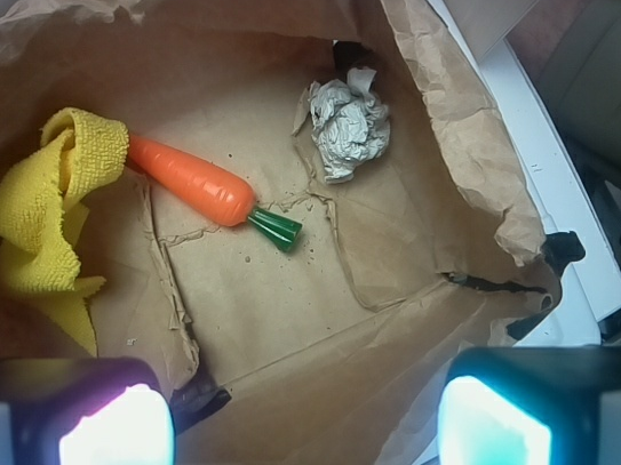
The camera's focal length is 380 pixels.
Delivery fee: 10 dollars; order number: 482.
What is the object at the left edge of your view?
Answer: A yellow cloth
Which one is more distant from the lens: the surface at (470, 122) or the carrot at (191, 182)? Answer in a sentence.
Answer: Seen from the camera, of the surface at (470, 122) and the carrot at (191, 182) the further one is the carrot at (191, 182).
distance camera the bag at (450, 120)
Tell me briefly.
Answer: The scene depth at the bag at (450, 120) is 13.7 cm.
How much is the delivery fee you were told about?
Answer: The delivery fee is 10 dollars.
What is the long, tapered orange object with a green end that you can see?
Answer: It is a toy carrot.
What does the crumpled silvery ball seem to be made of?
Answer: It seems to be made of aluminium foil.
